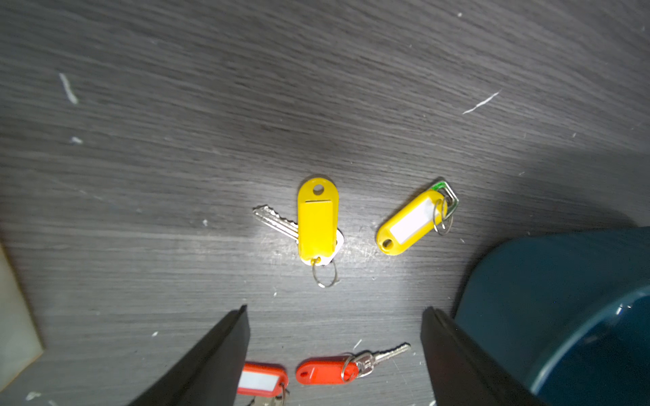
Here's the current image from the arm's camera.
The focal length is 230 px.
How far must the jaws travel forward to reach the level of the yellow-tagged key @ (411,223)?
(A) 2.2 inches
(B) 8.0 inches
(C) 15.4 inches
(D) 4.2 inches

A

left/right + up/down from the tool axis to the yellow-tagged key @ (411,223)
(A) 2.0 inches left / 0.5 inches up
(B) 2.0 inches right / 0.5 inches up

B

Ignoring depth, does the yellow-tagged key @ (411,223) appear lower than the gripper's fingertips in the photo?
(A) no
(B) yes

A

